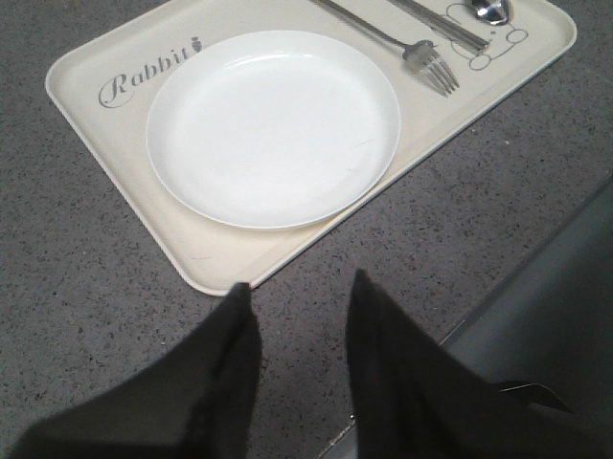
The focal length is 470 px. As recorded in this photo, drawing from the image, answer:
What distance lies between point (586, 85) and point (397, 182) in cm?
17.7

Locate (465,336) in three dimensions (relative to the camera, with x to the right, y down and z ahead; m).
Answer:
(0.093, 0.076, 0.279)

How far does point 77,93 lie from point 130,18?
3.81 inches

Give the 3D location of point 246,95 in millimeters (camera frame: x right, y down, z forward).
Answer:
(-49, -91, 378)

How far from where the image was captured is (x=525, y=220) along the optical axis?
316 mm

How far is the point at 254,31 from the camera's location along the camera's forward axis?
41.7 centimetres

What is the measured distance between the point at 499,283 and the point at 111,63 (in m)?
0.350

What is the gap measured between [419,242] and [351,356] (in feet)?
0.674

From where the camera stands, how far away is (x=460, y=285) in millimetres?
295

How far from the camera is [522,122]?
1.169ft

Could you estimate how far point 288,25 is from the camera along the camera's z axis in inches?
16.48

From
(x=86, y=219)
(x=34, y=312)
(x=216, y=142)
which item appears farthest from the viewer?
(x=216, y=142)

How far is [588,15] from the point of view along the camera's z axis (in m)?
0.410

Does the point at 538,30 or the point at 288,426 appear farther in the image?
the point at 538,30

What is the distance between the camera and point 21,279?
0.307 meters

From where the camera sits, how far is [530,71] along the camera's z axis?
0.381 metres

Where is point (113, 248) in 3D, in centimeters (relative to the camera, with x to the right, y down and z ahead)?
(-13.0, 2.7, 31.6)

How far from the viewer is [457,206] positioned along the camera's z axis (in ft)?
1.062

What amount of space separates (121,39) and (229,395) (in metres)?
0.401

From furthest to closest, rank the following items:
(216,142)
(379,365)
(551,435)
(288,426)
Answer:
(216,142) → (288,426) → (379,365) → (551,435)

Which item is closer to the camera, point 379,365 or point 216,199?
point 379,365

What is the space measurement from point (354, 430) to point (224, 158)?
202 millimetres

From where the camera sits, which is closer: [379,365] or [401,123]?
[379,365]
